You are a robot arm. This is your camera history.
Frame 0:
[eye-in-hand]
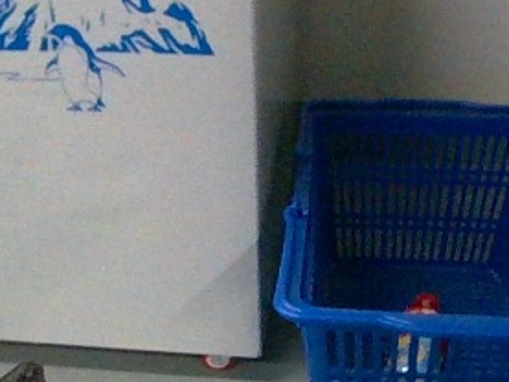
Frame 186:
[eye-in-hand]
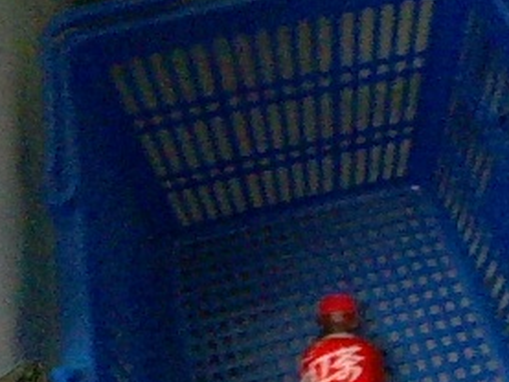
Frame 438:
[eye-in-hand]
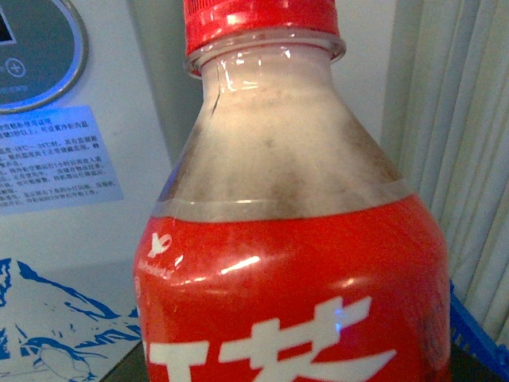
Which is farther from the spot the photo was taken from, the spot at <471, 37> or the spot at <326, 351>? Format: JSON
{"value": "spot at <471, 37>"}
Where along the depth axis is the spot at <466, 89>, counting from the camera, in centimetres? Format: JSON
{"value_cm": 45.6}
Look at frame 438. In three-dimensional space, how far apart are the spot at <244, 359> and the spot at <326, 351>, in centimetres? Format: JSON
{"value_cm": 1.6}
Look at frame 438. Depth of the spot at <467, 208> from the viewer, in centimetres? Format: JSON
{"value_cm": 48.7}
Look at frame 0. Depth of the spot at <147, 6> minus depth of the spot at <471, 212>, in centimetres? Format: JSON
{"value_cm": -33.5}
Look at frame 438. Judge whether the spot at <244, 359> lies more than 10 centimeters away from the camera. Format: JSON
{"value": false}
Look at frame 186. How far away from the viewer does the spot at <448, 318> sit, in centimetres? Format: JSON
{"value_cm": 61.5}
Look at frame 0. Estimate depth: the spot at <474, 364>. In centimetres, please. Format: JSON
{"value_cm": 64.7}
